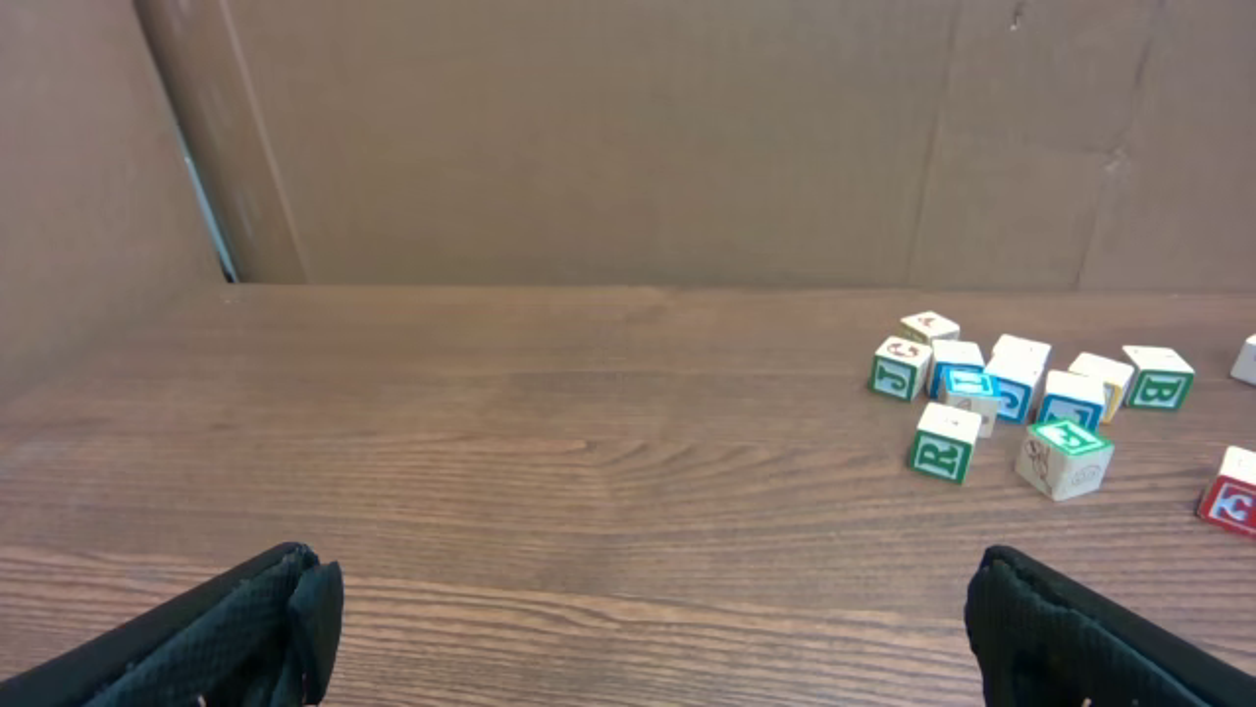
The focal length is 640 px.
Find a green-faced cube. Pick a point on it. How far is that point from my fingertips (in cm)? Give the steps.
Where the fingertips would meet: at (623, 580), depth ≈ 9.5 cm
Green-faced cube: at (1162, 370), depth ≈ 39.6 cm
Ahead = object depth − fingertip depth = 39.6 − 9.5 = 30.1 cm
Right of the fingertips ≈ 33.6 cm
Down from the fingertips ≈ -2.4 cm
Straight-line distance = √(ahead² + right² + down²) = √(30.1² + 33.6² + (-2.4)²) = 45.2 cm
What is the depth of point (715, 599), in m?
0.297
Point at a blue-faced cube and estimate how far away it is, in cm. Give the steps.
Location: (970, 391)
Opposite edges: (942, 393), (997, 409)
Apparent span = √((997 − 942)² + (409 − 393)²) = 57 px
Physical span ≈ 3.3 cm
Distance from the camera = focal length × physical span / apparent span = 640 × 3.3 / 57 = 37.1 cm
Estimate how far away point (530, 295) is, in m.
0.621
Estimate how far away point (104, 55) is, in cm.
57.6
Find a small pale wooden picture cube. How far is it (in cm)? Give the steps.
Location: (1066, 452)
Opposite edges: (1044, 494), (1081, 427)
Apparent span = √((1081 − 1044)² + (494 − 427)²) = 77 px
Physical span ≈ 4.1 cm
Distance from the camera = focal length × physical span / apparent span = 640 × 4.1 / 77 = 34.1 cm
